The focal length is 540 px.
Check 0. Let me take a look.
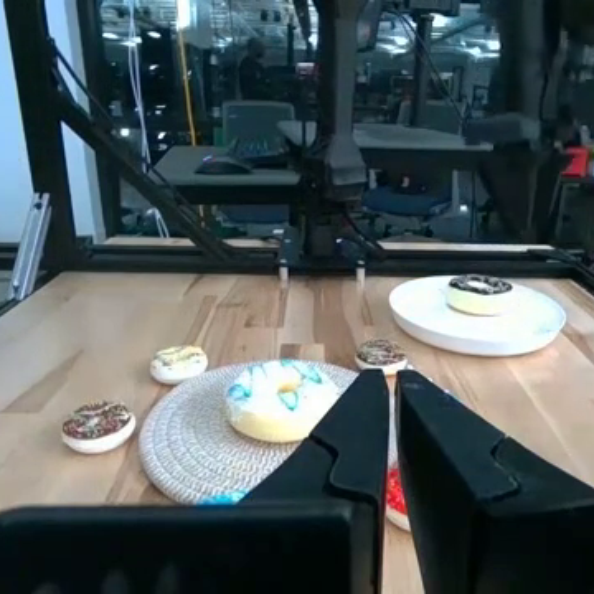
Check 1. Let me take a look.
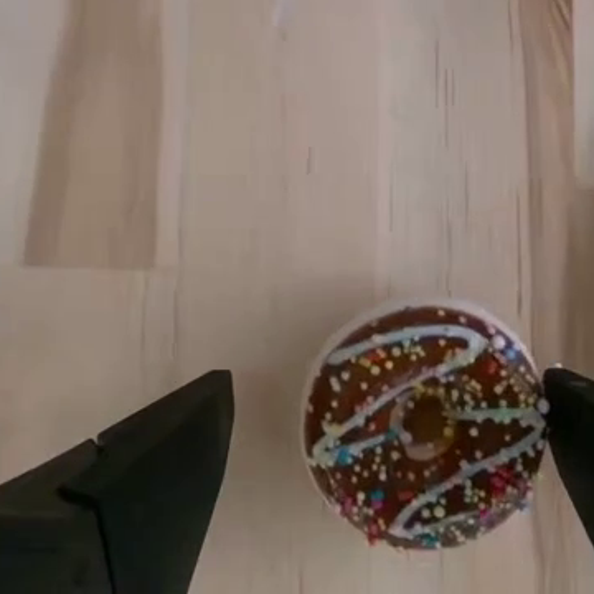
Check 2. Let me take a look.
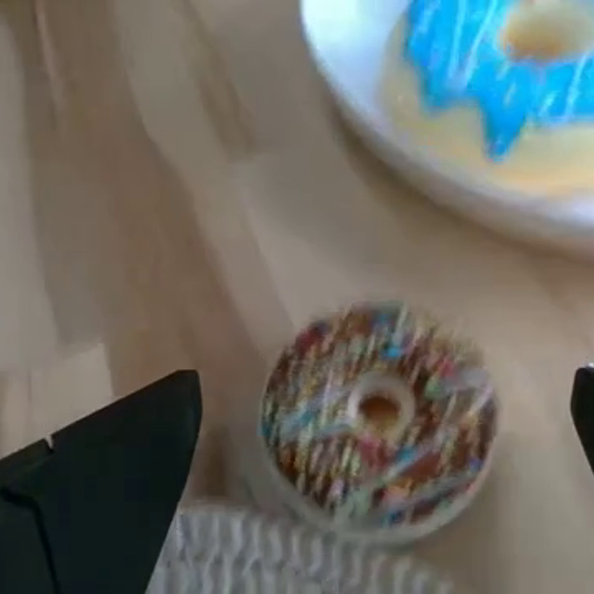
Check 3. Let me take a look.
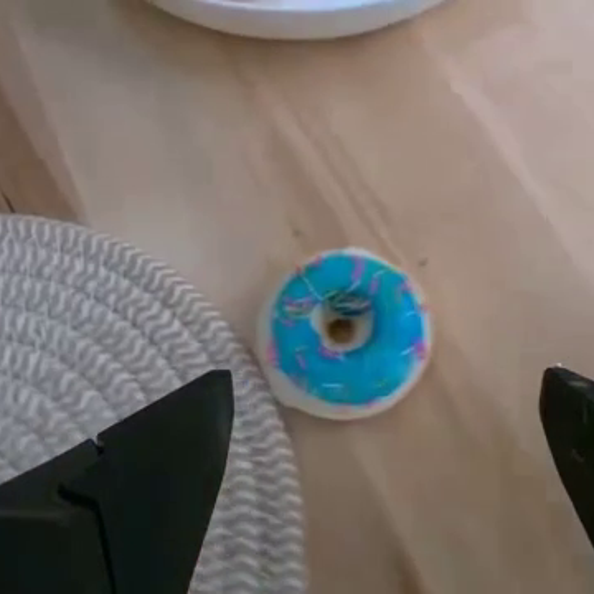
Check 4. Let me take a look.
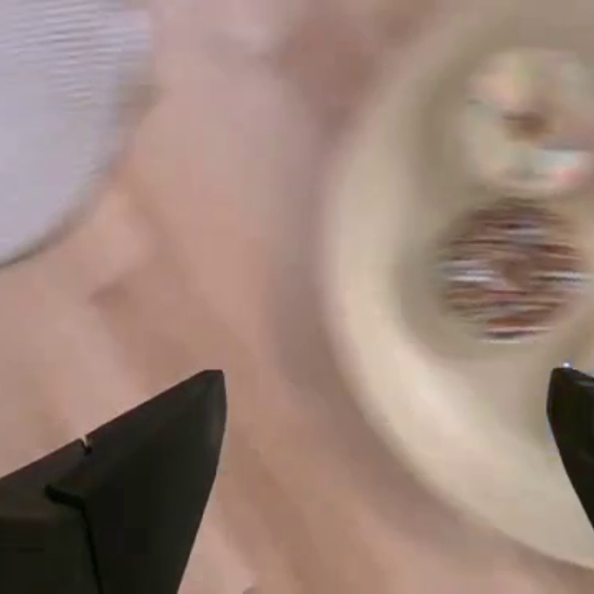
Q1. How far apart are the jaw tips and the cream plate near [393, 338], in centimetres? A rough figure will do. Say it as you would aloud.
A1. nine centimetres

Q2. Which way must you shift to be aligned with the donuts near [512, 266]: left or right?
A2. right

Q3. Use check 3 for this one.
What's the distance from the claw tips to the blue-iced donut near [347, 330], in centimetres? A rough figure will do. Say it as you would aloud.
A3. four centimetres

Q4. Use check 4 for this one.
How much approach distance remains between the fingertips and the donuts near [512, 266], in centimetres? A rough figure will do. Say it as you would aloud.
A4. eight centimetres

